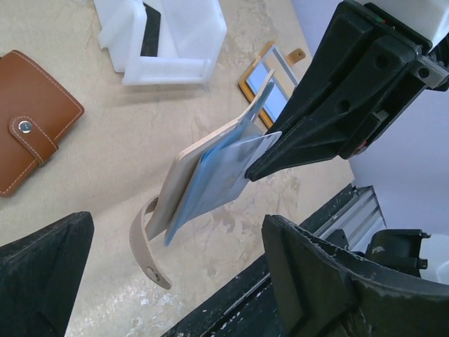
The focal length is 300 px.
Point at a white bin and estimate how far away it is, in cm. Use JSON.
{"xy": [193, 29], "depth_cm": 36.1}
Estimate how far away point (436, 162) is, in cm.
57.1
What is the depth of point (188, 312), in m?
0.323
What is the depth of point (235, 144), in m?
0.185
